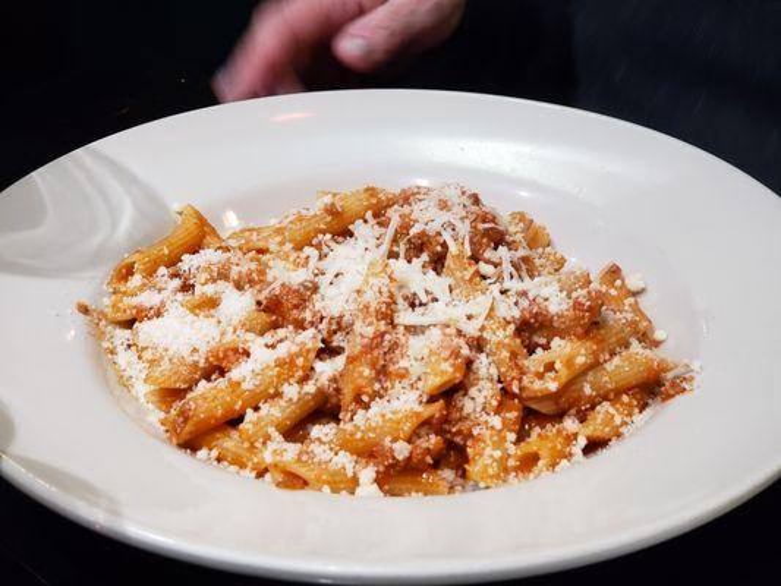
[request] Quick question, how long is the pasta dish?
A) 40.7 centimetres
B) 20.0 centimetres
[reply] B
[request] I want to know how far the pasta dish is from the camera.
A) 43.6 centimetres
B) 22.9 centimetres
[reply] A
